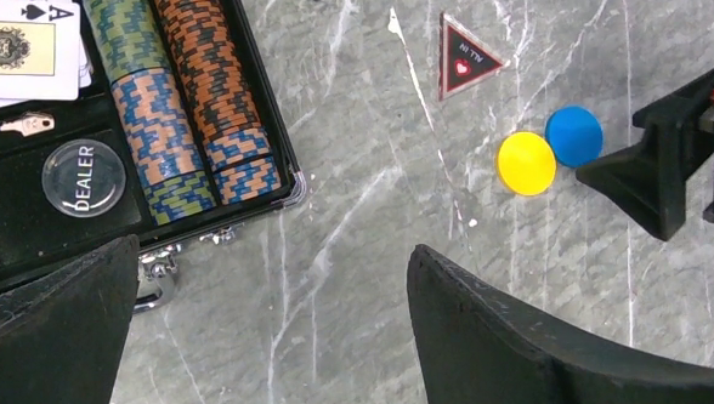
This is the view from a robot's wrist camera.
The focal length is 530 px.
1. Determine whether the surface at (345, 345) or the surface at (477, 346) is closer to the camera.
the surface at (477, 346)
2. I'd like the distance from the camera to the surface at (509, 234). Round it.
42 cm
3. Verify: the surface at (111, 252) has smaller depth from the camera than the surface at (526, 146).
yes
4. What depth does the camera see the surface at (101, 252) at? Round it.
12 cm
